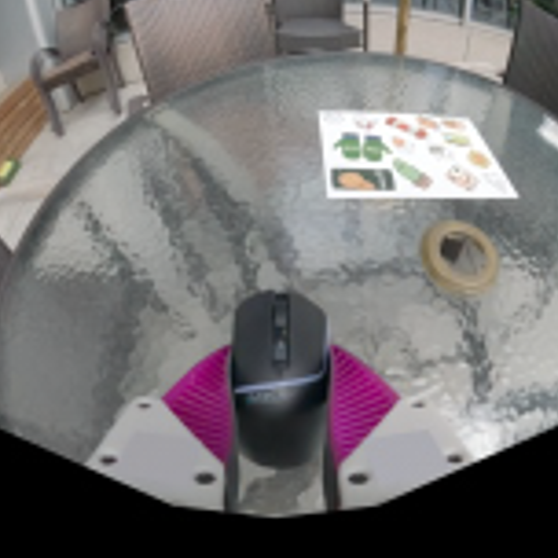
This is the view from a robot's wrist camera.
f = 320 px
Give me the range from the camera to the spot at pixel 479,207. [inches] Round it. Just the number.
10
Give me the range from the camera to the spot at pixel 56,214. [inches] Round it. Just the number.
12
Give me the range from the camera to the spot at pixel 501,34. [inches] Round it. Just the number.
67
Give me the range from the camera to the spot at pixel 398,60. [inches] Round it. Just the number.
18
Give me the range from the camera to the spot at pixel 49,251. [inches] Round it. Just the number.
11
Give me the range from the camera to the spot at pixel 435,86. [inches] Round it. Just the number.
16
